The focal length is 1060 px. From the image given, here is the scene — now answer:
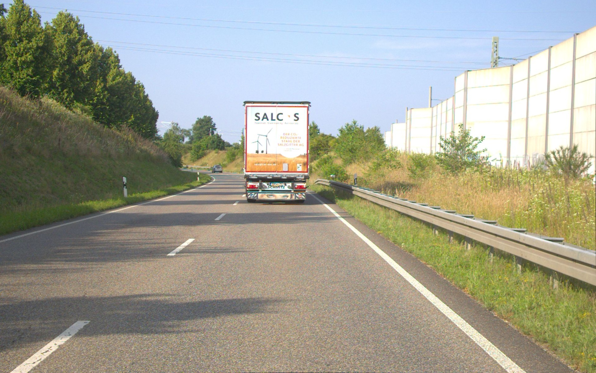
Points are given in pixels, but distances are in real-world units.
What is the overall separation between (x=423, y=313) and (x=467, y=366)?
3018 mm

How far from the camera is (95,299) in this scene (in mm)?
11847

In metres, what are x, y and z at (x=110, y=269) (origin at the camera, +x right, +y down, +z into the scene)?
(-2.66, 1.24, 15.24)

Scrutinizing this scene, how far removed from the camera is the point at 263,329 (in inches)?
386

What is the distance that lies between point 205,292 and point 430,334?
145 inches

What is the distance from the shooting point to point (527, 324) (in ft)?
33.1

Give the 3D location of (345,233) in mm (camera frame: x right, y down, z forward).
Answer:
(1098, 1117, 23753)

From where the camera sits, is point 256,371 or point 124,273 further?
point 124,273

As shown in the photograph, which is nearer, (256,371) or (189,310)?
(256,371)

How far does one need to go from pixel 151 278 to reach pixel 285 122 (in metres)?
27.1

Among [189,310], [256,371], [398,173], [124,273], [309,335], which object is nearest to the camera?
[256,371]

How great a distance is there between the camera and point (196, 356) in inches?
330

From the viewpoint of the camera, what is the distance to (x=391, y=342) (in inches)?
367

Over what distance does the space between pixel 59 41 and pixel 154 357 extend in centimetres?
6051

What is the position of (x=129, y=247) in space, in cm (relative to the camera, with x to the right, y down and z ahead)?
(-299, 115, 1910)

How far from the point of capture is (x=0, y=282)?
531 inches

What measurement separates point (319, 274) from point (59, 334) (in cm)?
591

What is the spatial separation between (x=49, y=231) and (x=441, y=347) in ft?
51.5

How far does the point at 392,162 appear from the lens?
7135 centimetres

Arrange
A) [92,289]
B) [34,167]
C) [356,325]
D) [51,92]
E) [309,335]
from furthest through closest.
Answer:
[51,92], [34,167], [92,289], [356,325], [309,335]

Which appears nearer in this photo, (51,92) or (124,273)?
(124,273)

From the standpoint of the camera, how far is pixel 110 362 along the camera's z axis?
804cm

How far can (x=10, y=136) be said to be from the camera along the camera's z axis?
4479cm
